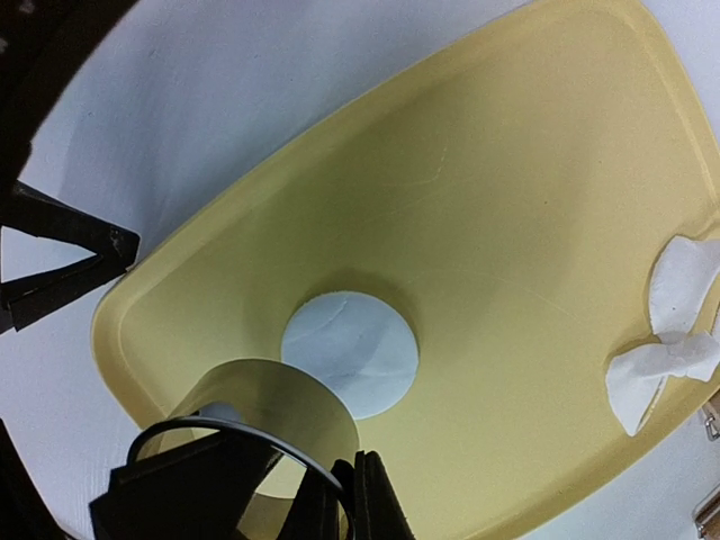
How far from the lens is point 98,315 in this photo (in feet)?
0.490

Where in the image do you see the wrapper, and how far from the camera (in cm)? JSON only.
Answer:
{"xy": [351, 351], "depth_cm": 15.3}

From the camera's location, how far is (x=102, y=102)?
140 mm

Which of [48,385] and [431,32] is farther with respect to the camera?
[48,385]

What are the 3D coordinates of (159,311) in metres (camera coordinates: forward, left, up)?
(0.154, 0.084, -0.018)

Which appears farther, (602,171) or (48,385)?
(48,385)

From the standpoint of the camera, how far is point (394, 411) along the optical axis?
0.160 m

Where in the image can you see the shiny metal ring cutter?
(264, 410)

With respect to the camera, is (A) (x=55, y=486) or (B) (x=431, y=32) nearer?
(B) (x=431, y=32)

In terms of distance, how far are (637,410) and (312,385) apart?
0.164 m

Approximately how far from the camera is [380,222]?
0.146 meters

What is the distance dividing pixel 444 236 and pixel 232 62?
11.1 cm

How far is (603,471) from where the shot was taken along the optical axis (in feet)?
0.523

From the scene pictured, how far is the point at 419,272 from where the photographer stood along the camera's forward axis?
14.9cm

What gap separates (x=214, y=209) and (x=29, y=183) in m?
0.112

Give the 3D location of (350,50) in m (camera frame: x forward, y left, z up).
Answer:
(0.135, 0.001, 0.087)

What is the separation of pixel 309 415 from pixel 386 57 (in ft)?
0.424

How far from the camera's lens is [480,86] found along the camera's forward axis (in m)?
0.135

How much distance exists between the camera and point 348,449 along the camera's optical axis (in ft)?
0.302
